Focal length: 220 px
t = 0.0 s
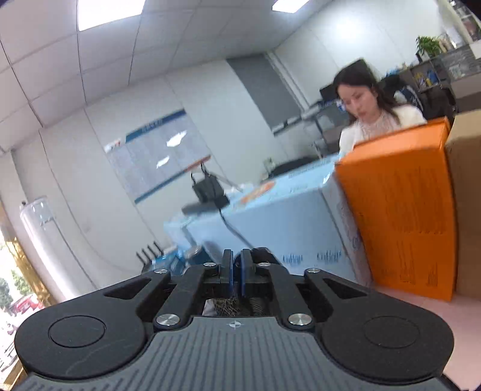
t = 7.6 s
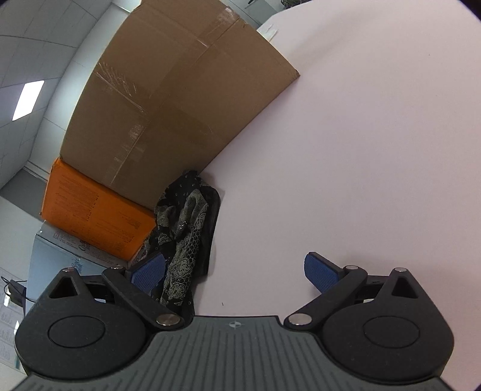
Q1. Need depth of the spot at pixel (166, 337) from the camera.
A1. The picture puts the spot at pixel (166, 337) at a depth of 5 centimeters.

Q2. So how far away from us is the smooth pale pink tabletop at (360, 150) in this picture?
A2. The range from the camera to the smooth pale pink tabletop at (360, 150) is 18 centimeters.

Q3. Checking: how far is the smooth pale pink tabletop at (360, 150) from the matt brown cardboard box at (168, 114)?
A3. Measured point to point, the smooth pale pink tabletop at (360, 150) and the matt brown cardboard box at (168, 114) are 29 centimeters apart.

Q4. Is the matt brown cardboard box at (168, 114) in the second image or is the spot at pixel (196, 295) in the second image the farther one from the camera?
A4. Of the matt brown cardboard box at (168, 114) in the second image and the spot at pixel (196, 295) in the second image, the more remote from the camera is the matt brown cardboard box at (168, 114) in the second image.

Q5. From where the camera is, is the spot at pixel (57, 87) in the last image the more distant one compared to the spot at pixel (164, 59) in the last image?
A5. Yes.

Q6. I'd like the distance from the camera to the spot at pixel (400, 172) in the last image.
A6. The camera's distance to the spot at pixel (400, 172) in the last image comes out to 14 centimeters.

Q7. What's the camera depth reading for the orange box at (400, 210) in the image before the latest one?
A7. The orange box at (400, 210) in the image before the latest one lies at roughly 26 centimeters from the camera.

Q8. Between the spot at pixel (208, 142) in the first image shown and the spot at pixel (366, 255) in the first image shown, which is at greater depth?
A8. Between the spot at pixel (366, 255) in the first image shown and the spot at pixel (208, 142) in the first image shown, the one that lies farther from the camera is the spot at pixel (208, 142) in the first image shown.

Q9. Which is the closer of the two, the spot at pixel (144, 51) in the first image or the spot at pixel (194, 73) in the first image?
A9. Of the two, the spot at pixel (144, 51) in the first image and the spot at pixel (194, 73) in the first image, the one nearest the camera is the spot at pixel (144, 51) in the first image.

